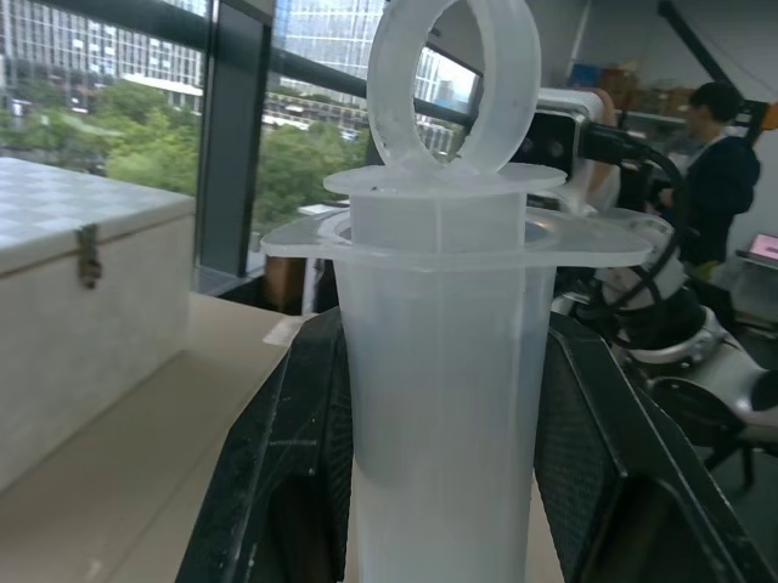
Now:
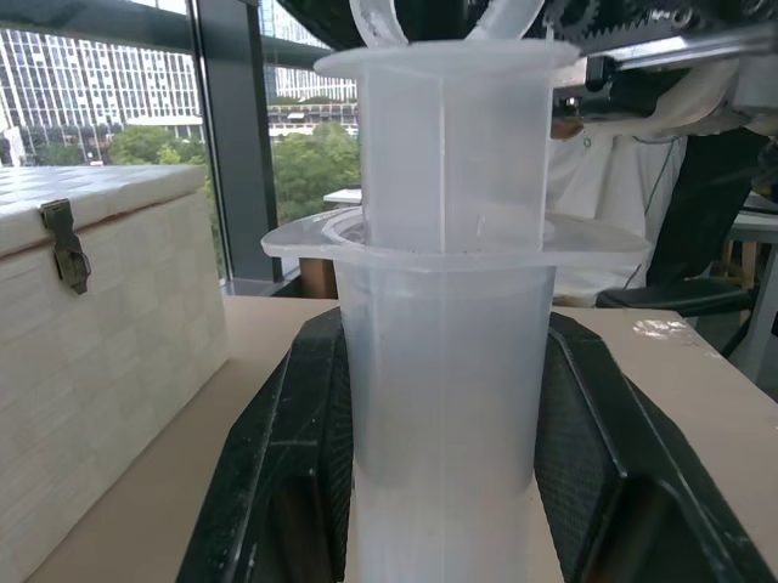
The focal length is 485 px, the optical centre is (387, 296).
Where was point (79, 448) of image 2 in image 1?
[63, 400]
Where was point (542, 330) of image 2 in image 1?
on the gripper
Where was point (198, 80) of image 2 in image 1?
[204, 73]
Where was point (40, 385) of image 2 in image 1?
[49, 351]
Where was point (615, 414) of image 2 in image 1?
on the gripper
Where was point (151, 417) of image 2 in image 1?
[117, 385]
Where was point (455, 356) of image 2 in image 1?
moved
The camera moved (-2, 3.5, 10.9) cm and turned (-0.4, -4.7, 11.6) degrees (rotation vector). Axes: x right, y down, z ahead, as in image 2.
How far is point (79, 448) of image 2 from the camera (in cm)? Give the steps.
In image 1: (63, 400)
Lens distortion: small
Corrected for the turn = (63, 400) rotated by (0.4, 4.7, -11.6) degrees = (143, 448)
Disparity in x = 143 - 79 = 64 px
Pixels from centre = 143 - 387 = -244 px
Depth = (focal length · move right - pixels from centre · move ahead) / disparity = (485 · (-2) - (-244) · 10.9) / 64 = (-970 - (-2659.6)) / 64 = 1689.6 / 64 = 26.4 cm
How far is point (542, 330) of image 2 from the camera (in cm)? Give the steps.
In image 1: it moves with the camera, so can't triangulate
Depth ≈ 7.5 cm
